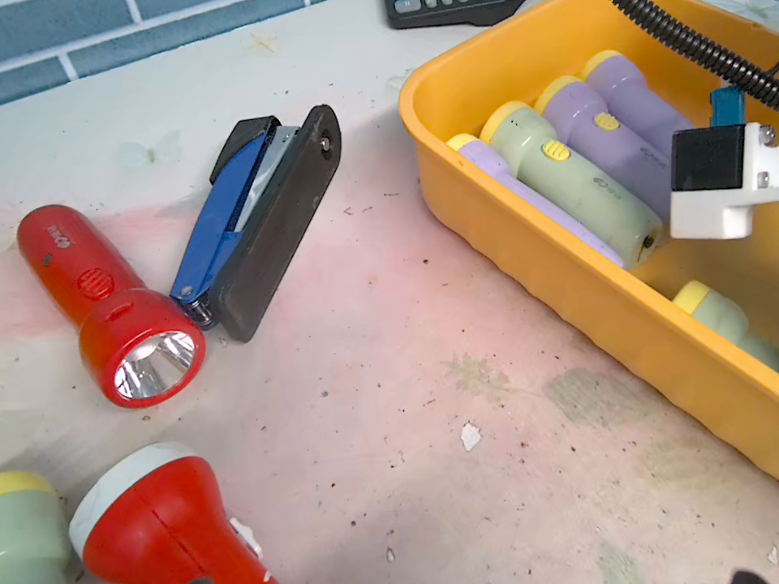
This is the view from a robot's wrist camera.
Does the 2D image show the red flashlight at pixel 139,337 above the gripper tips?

Yes.

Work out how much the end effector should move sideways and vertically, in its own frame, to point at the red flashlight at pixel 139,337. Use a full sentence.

The alignment correction needed for the red flashlight at pixel 139,337 in the tool frame is 14.2 centimetres left and 4.2 centimetres down.

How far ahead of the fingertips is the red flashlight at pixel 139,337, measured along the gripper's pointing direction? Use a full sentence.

Moving straight along its axis, the tool tip reaches the level of the red flashlight at pixel 139,337 after 13.6 centimetres.

